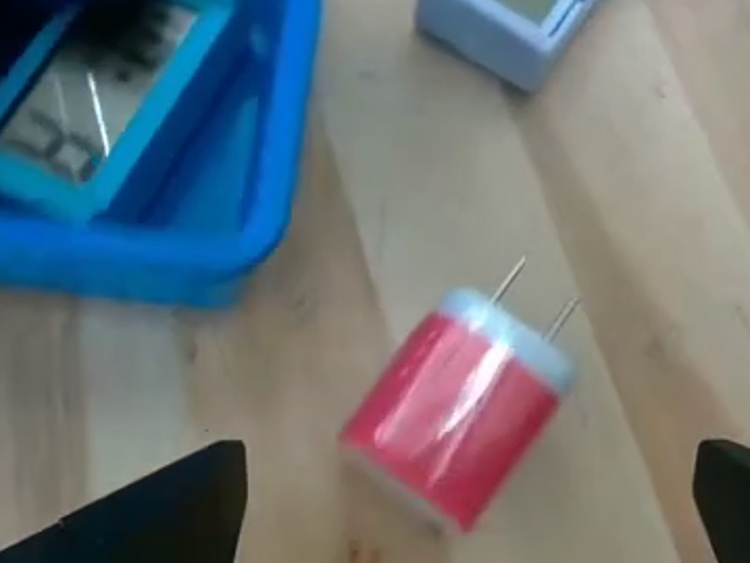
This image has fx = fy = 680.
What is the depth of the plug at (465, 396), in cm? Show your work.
True size ≈ 3.5 cm
Opposite edges: (396, 492), (520, 322)
Size in pixels = √((520 - 396)² + (492 - 322)²) = 210 px
Depth = focal length · true size / size in pixels = 680 · 3.5 / 210 = 11.3 cm
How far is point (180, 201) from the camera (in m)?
0.141
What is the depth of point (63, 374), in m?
0.134
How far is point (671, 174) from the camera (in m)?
0.163
